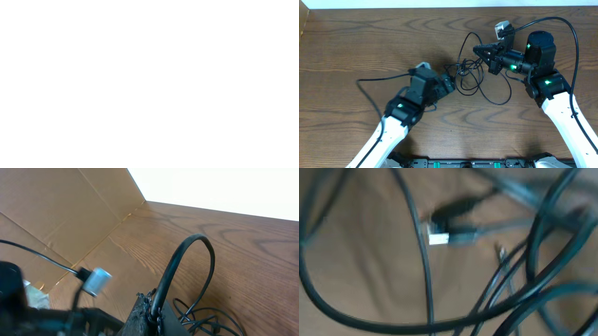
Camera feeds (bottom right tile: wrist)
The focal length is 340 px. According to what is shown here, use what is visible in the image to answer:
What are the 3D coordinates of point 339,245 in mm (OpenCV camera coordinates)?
(-84, -5, 255)

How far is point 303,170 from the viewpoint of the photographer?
0.238 metres

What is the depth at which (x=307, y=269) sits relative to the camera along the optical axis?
0.236m

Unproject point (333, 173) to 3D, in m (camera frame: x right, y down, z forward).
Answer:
(-0.088, -0.060, 0.254)

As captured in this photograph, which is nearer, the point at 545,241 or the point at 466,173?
the point at 466,173

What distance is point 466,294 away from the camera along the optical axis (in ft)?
1.157

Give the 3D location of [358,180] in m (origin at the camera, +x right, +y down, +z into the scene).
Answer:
(-0.072, -0.057, 0.270)

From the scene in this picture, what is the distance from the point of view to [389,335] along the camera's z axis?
11.23 inches

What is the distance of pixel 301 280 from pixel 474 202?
7.83 inches

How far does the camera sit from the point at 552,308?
1.494ft

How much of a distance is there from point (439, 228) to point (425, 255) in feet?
0.100

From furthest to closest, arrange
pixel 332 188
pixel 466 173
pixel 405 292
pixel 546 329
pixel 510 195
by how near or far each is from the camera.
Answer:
1. pixel 546 329
2. pixel 510 195
3. pixel 466 173
4. pixel 405 292
5. pixel 332 188

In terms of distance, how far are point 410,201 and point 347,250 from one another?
7.7cm

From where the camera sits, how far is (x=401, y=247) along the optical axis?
29.7 centimetres

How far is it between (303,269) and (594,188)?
45.2 centimetres

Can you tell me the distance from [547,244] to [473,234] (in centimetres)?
13.4

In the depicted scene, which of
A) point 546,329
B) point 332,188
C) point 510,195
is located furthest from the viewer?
point 546,329

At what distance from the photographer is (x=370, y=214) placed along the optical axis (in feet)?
0.905

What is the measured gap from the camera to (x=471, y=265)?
14.12 inches

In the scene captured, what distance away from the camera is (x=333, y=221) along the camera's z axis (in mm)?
252

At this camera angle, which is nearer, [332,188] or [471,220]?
[332,188]

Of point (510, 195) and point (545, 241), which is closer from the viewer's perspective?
point (510, 195)

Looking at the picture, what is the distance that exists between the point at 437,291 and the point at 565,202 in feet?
0.824
